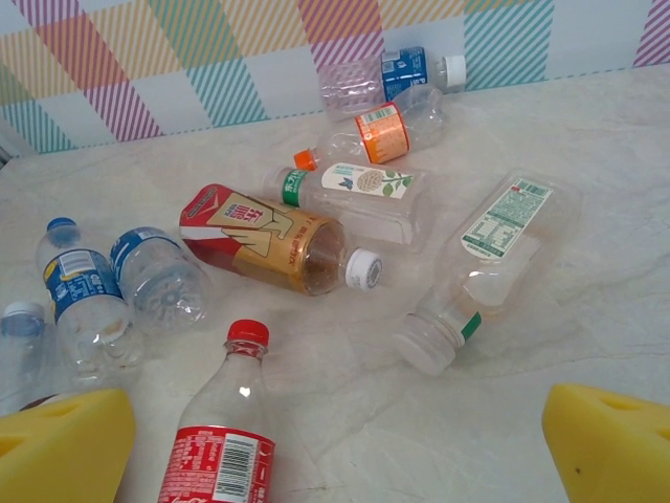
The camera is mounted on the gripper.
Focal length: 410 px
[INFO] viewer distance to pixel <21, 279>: 0.474m
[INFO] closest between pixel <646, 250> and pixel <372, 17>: Pixel <646, 250>
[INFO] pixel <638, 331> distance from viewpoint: 0.269m
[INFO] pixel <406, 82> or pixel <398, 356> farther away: Pixel <406, 82>
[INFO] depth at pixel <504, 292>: 0.276m
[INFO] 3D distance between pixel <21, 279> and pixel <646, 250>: 0.619m
